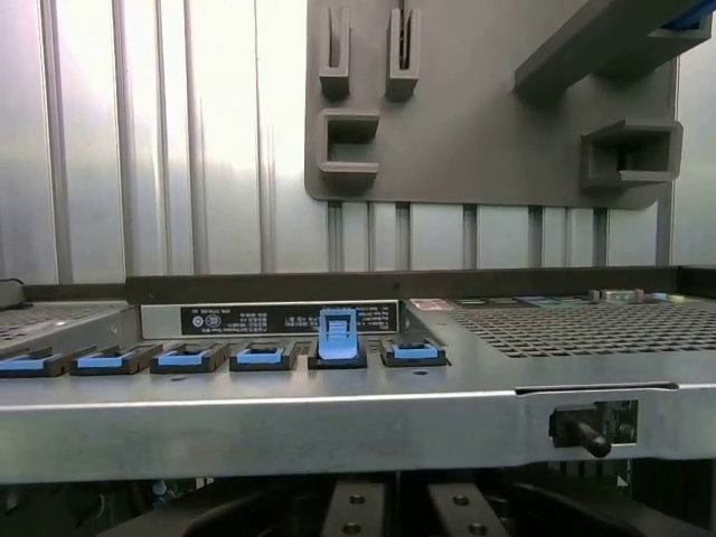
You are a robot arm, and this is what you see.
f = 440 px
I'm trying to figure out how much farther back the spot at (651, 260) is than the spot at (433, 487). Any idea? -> 17.7 centimetres.
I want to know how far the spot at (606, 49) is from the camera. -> 19.7 centimetres.
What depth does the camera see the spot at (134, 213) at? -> 25.5 centimetres.
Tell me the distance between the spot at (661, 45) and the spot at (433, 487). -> 26.0 centimetres.
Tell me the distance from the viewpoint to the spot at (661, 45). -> 23.0 centimetres.
